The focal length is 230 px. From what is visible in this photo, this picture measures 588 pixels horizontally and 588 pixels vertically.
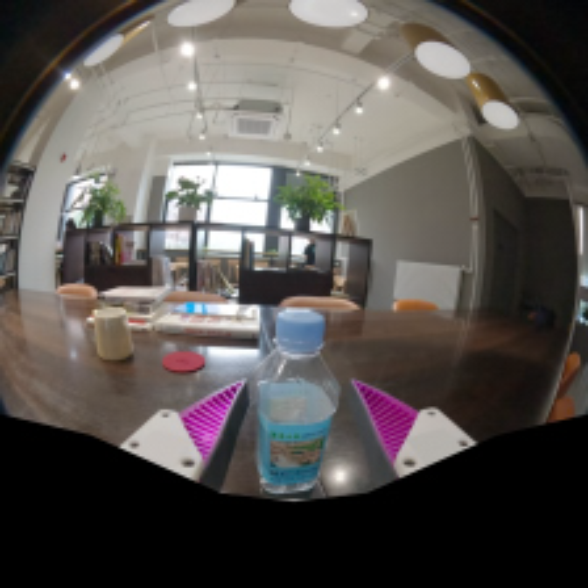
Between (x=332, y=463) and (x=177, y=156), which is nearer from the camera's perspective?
(x=332, y=463)

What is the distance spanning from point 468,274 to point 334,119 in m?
4.072

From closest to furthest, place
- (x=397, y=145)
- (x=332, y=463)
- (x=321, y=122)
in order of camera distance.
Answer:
(x=332, y=463), (x=397, y=145), (x=321, y=122)

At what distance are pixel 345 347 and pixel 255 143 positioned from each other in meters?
6.347

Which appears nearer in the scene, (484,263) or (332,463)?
(332,463)

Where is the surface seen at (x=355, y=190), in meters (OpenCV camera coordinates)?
(1.648, -2.785, 5.625)

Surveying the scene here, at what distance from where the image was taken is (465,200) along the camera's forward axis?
229.4cm

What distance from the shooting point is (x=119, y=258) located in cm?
146.4

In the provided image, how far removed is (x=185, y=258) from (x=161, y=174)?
106.22 inches

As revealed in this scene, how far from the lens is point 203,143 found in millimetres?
4921

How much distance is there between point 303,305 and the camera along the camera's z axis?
1051 millimetres

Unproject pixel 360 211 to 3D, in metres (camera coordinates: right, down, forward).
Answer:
(1.678, -2.080, 5.406)

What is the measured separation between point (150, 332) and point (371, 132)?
17.645 feet

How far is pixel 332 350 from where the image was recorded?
533 mm

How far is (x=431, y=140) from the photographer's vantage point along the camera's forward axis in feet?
8.933

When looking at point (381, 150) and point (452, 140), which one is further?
point (381, 150)

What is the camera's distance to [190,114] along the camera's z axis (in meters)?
3.523

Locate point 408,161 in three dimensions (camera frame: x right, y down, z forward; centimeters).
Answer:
(217.7, -253.0, 346.2)

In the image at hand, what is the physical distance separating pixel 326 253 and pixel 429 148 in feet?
10.101

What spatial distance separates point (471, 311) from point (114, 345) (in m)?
1.760

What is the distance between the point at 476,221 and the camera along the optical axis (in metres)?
2.092

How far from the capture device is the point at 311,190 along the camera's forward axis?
1792 mm

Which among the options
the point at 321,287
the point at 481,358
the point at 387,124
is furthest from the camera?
the point at 387,124
